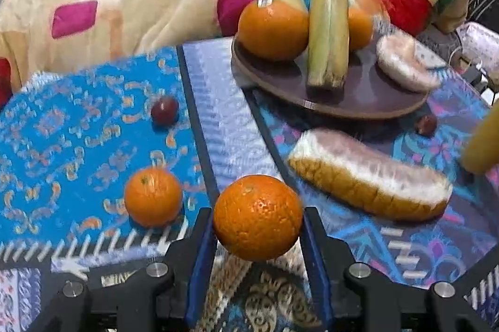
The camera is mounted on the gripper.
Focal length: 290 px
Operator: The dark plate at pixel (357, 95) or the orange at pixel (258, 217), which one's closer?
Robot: the orange
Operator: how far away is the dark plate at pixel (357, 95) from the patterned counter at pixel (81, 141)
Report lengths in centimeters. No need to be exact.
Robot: 23 cm
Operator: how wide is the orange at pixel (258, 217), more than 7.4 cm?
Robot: no
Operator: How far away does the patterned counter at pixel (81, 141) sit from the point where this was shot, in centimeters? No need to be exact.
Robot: 19 cm
